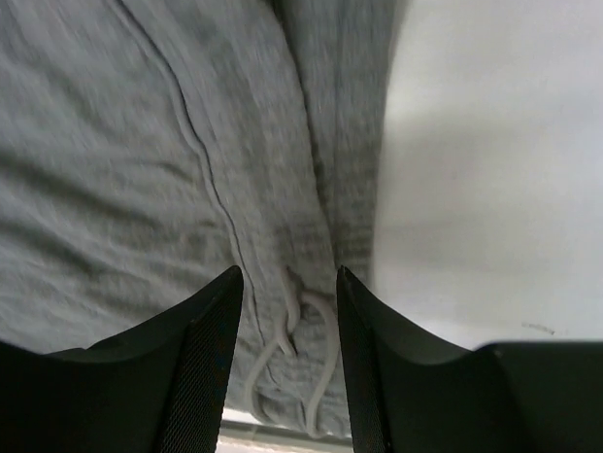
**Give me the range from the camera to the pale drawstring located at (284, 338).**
Close to 21.2 cm.

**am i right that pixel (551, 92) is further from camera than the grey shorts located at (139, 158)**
nope

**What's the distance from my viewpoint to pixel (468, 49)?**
Pixel (468, 49) sits about 12.1 cm away.

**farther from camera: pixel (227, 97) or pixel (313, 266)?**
It would be pixel (313, 266).

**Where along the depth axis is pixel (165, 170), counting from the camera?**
The camera is 17.8 cm from pixel (165, 170).

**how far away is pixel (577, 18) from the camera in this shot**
11.0 cm or so.

